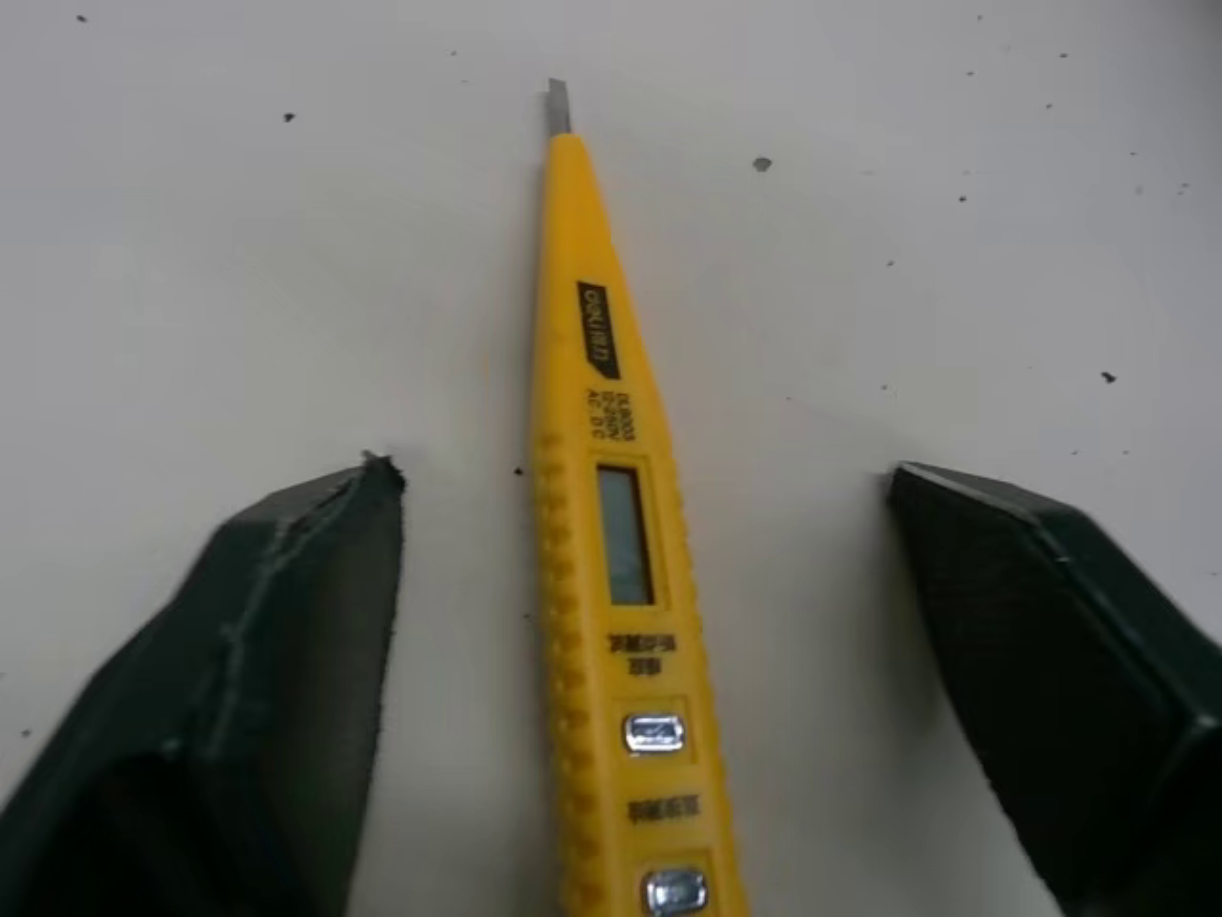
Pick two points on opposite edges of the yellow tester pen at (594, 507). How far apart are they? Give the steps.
Real size ~ 1.9 cm
Opposite edges: (533, 518), (678, 494)
Size in the image = sqrt((678 - 533)**2 + (518 - 494)**2) = 147 px
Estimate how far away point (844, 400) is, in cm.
10.9
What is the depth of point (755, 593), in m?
0.10
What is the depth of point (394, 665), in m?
0.09
